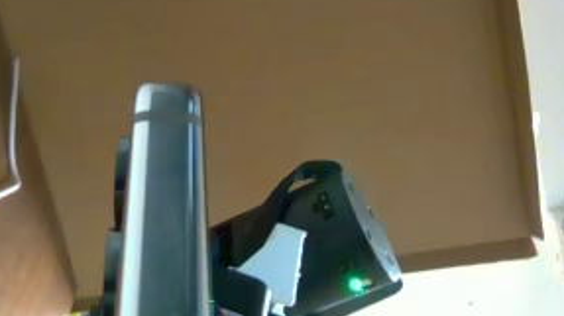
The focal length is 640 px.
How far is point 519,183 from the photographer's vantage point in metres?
1.091

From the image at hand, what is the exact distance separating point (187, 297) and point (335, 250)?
0.719 feet

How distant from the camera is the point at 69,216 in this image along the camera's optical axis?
106.1 centimetres

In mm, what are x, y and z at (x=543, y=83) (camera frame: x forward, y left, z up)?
(2666, -995, 298)

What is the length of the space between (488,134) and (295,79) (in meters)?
0.313

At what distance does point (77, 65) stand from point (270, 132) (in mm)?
327

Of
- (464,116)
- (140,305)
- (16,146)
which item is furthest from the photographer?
(464,116)

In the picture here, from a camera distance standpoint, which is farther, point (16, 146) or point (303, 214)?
point (16, 146)

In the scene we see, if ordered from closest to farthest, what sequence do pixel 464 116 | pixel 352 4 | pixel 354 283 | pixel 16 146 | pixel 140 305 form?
pixel 140 305 < pixel 354 283 < pixel 16 146 < pixel 352 4 < pixel 464 116

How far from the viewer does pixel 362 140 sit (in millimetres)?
1051

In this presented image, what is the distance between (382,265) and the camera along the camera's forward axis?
0.963 feet

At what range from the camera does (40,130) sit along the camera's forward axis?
100.8 cm

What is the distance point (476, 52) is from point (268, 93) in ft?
1.055

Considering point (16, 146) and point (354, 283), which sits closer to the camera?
point (354, 283)

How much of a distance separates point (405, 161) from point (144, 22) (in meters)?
0.469

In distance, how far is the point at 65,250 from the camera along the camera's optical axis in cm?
107.9

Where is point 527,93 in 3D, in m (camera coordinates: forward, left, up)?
(1.020, -0.359, 0.100)

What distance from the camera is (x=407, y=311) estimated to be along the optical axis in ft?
9.665

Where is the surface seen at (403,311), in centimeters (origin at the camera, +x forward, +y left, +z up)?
(294.7, -50.6, -65.4)

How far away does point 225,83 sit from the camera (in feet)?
3.298

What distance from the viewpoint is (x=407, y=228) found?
1.101 m

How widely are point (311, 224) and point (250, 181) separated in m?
0.763

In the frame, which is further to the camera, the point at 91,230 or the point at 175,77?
the point at 91,230
